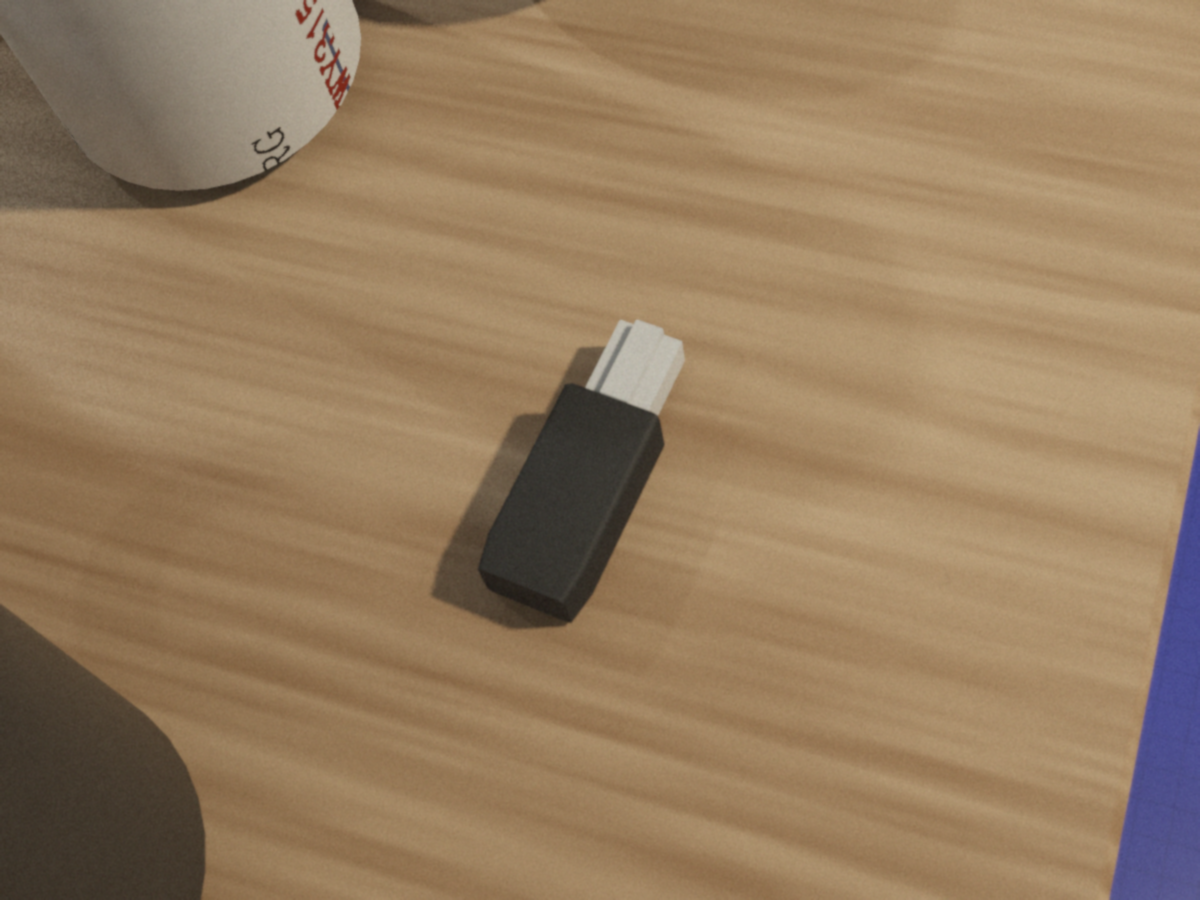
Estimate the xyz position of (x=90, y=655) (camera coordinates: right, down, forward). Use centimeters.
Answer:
(-8.5, 3.4, 27.6)

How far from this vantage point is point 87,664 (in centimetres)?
27.5

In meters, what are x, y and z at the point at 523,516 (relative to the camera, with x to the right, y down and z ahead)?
(-0.012, 0.011, 0.264)

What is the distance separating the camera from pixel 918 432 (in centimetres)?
27.5

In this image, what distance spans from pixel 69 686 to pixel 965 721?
0.132 meters

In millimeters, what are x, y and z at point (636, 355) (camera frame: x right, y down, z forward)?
(6, -16, 275)

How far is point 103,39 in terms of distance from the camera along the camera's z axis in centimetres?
26.8

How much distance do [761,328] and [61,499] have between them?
0.414ft

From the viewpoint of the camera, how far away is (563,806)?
256 millimetres

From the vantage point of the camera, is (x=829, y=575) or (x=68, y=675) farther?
(x=829, y=575)

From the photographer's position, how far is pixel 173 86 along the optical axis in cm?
28.0

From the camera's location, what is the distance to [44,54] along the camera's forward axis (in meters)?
0.276

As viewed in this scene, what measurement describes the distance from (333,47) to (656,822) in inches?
5.96

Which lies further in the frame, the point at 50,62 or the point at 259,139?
the point at 259,139

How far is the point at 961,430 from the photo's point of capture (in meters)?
0.275

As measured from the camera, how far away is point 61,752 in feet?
0.690

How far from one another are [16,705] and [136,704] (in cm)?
7.3

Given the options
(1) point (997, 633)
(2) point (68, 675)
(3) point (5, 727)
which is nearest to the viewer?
(3) point (5, 727)

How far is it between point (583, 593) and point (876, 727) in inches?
1.99

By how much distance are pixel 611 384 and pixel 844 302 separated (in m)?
0.046

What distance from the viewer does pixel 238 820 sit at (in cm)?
26.1

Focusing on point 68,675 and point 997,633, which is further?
point 997,633

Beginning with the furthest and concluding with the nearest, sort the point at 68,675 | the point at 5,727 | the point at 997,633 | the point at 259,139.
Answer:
the point at 259,139
the point at 997,633
the point at 68,675
the point at 5,727
